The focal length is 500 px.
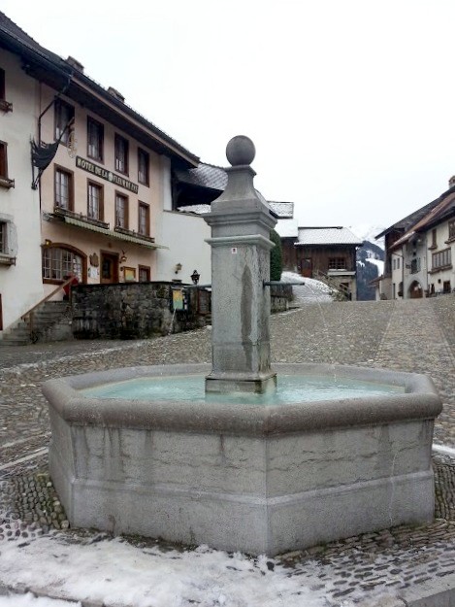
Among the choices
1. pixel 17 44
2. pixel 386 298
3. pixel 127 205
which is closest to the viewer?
pixel 17 44

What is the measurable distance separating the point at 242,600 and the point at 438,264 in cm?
3891

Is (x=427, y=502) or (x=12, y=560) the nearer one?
(x=12, y=560)

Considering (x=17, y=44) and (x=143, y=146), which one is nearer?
(x=17, y=44)

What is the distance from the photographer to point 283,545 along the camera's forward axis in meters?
3.05

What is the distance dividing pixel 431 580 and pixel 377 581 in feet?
0.91

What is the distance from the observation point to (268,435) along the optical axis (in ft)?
9.86

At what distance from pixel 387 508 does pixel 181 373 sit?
2.90 m

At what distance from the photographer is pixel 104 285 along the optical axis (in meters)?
17.5

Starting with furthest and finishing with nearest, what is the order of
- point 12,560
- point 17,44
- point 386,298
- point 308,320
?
1. point 386,298
2. point 308,320
3. point 17,44
4. point 12,560

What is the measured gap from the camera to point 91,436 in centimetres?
339

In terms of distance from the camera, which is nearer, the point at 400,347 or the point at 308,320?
the point at 400,347

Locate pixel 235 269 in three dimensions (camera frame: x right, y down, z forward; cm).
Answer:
(7, -29, 425)

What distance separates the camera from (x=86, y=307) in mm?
17641

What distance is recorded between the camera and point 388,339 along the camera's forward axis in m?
13.6

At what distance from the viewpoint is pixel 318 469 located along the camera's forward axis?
3166mm

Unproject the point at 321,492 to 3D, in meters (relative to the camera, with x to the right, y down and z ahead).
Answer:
(0.60, 1.20, 3.17)

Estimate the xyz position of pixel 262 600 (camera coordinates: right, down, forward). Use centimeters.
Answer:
(18, 151, 254)

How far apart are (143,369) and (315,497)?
2.91m

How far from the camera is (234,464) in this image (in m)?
3.09

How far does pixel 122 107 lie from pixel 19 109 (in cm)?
468

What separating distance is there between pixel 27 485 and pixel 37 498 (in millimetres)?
339

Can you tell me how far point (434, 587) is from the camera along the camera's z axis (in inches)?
102
